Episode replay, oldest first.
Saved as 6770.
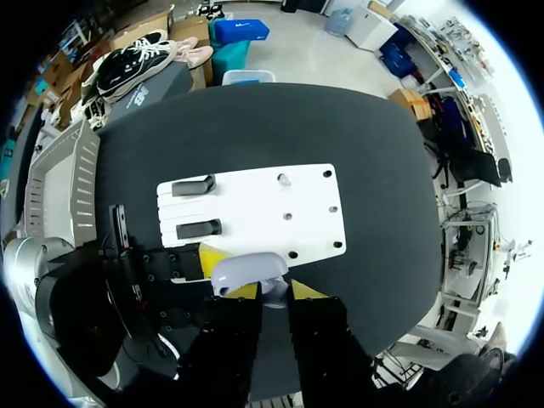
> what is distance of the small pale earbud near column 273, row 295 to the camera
12.2 centimeters
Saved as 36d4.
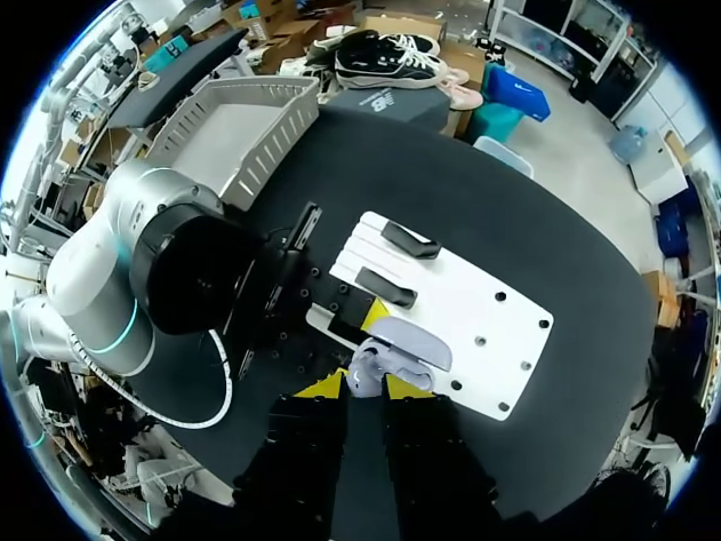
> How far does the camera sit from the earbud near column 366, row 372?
13.0 centimeters
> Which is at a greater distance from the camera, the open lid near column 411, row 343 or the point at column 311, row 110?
the point at column 311, row 110
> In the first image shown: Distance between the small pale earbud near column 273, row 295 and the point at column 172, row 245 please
19.5 centimeters
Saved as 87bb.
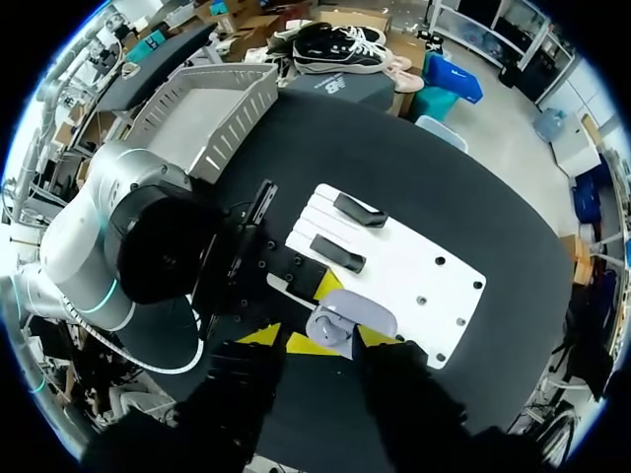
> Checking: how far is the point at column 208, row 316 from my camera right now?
13.4 centimeters
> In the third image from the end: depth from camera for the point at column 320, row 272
29.2 centimeters
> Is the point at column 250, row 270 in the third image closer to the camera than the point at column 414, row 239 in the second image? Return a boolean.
true
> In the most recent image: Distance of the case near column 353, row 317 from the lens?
11.0 centimeters
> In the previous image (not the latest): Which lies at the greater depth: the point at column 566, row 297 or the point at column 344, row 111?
the point at column 344, row 111
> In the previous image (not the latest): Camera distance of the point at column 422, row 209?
30.4 centimeters
